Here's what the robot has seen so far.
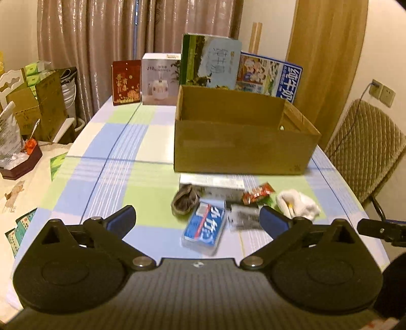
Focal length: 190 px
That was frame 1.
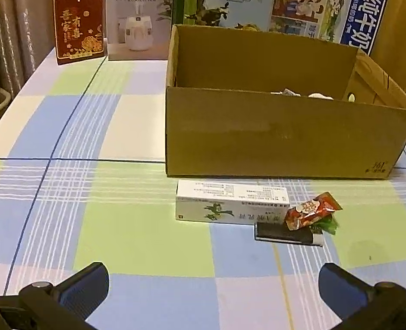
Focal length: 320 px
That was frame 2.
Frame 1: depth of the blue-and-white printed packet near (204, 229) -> 283 mm
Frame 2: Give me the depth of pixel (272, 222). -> 365 mm
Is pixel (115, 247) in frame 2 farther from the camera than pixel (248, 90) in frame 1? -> no
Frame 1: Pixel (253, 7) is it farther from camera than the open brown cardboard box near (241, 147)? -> yes
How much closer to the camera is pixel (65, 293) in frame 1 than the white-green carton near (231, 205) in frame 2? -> 317 mm
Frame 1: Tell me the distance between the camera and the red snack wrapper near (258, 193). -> 364 mm
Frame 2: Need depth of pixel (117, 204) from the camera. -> 376 mm
